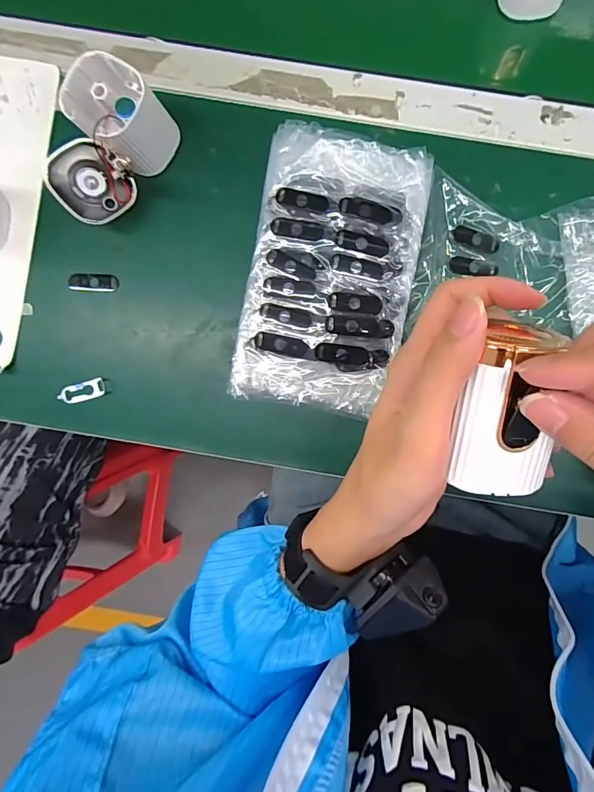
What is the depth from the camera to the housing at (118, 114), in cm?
32.7
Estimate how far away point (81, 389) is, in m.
0.354
